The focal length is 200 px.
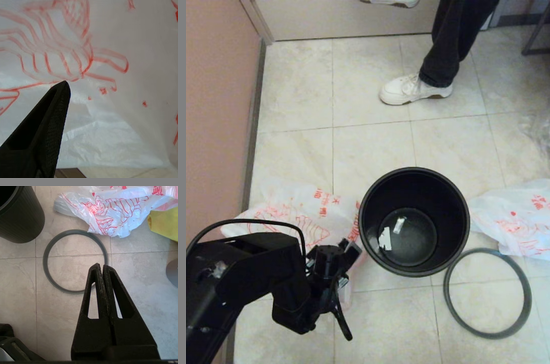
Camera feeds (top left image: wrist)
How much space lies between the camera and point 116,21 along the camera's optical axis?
21.9cm

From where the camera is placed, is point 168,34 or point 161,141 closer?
point 168,34

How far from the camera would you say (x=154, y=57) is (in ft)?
0.70

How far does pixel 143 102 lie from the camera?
24.4 centimetres

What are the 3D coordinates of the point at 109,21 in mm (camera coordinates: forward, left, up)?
(223, -22, 73)

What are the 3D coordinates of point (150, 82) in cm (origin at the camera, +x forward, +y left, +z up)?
(22.6, -7.0, 0.8)

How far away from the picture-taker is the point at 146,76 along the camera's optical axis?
0.23 meters

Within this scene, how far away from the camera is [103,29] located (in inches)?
9.03

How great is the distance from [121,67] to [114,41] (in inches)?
1.19

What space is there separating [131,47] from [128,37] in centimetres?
1.2

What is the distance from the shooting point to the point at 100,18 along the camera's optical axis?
0.743 feet

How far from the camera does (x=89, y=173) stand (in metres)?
0.38

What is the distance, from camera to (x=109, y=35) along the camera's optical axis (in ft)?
0.75

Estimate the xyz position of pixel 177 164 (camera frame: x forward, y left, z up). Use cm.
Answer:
(25.2, -11.7, -10.1)

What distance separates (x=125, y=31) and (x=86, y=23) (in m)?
0.04

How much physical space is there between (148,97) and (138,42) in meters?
0.07

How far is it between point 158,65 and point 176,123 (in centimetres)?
7.4

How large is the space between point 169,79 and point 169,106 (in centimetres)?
3.5

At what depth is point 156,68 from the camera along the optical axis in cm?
21.5
